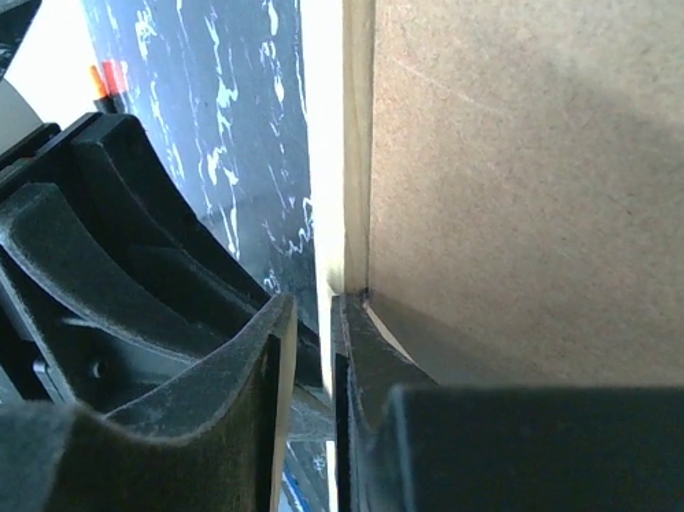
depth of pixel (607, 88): 68 mm
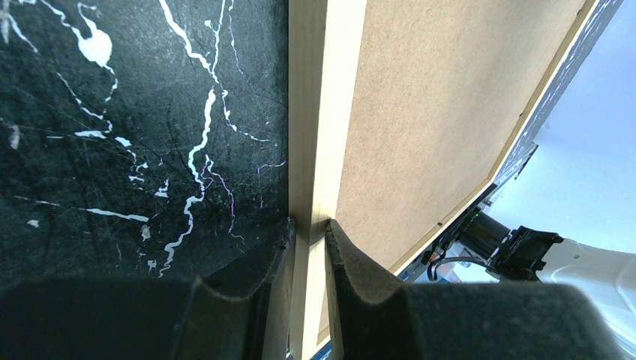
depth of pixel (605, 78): 533 mm
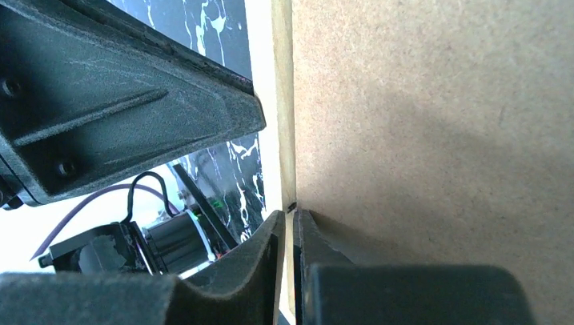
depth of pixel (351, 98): 99 mm
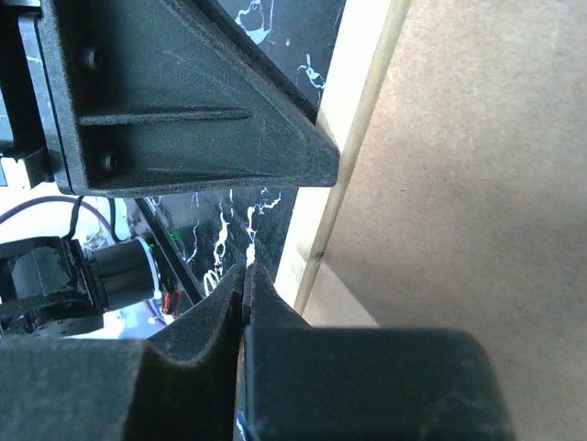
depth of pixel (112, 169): 120 mm
